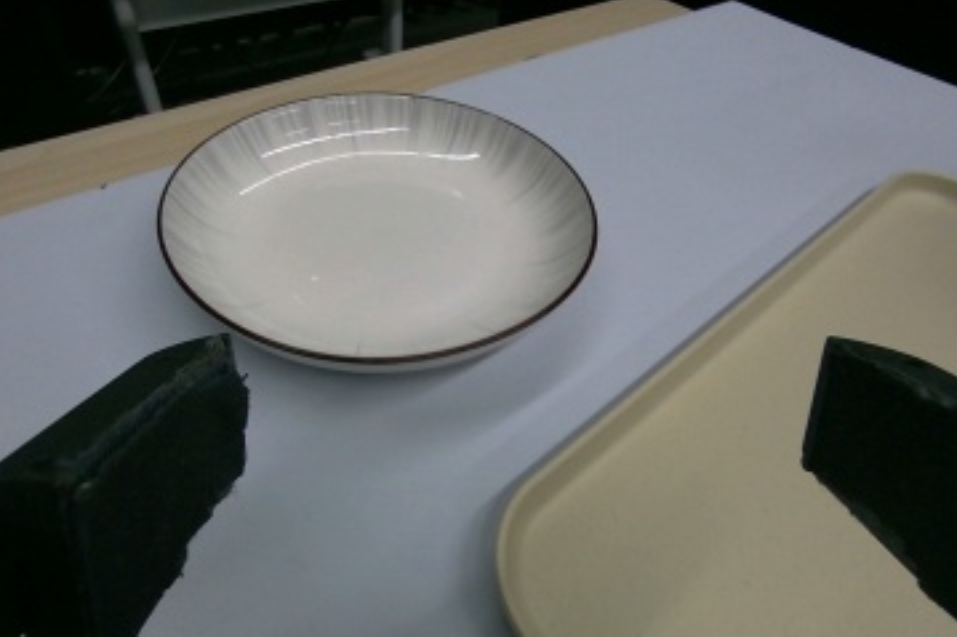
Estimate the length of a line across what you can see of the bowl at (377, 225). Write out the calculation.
Physical span ≈ 17.4 cm
Opposite edges: (158, 231), (595, 231)
Apparent span = 595 − 158 = 437 px
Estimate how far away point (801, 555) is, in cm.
18.9
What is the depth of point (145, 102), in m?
1.390
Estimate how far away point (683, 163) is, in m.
0.364
